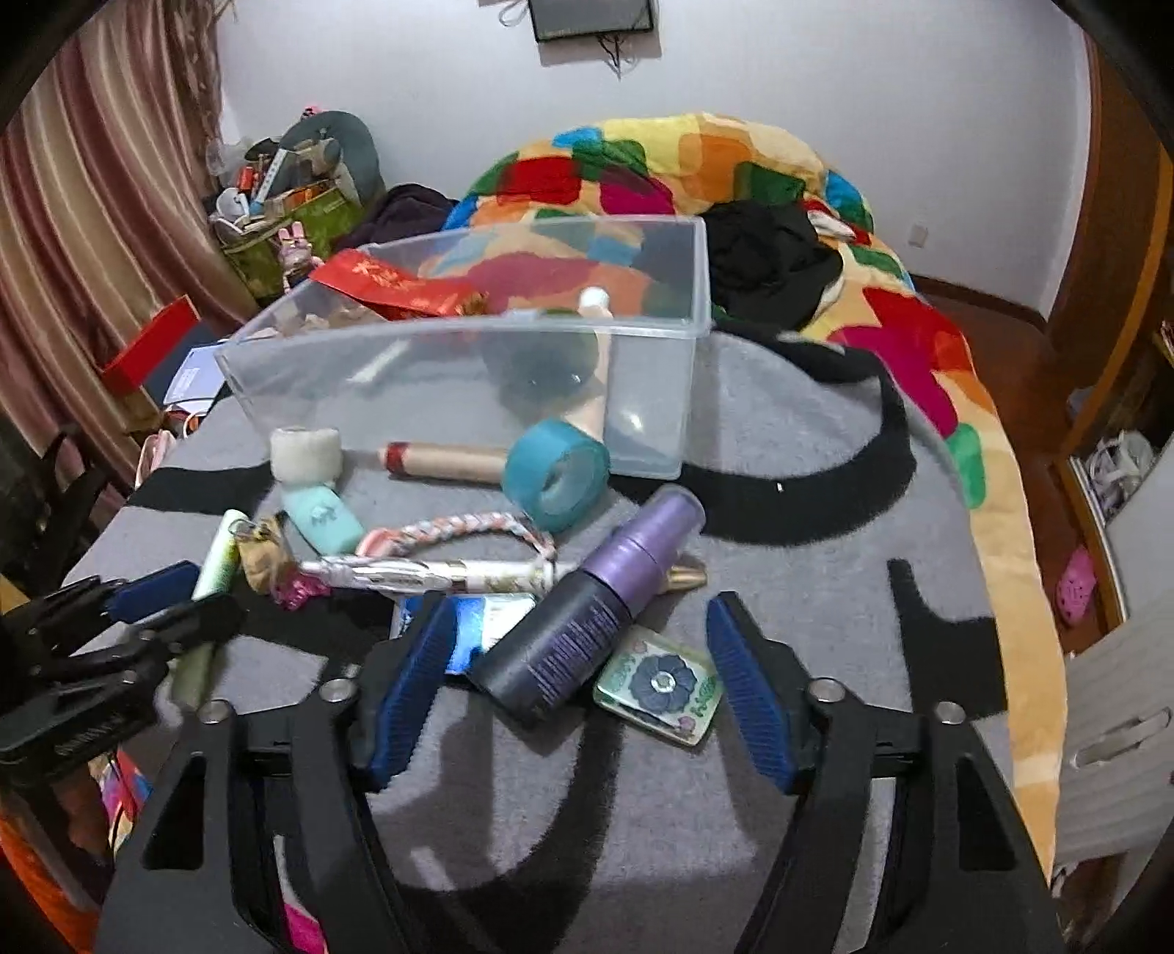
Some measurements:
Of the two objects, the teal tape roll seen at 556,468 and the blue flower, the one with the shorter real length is the blue flower.
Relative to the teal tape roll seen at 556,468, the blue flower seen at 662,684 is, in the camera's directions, 3 cm to the right, 6 cm down and 3 cm back.
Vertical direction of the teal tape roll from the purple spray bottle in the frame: up
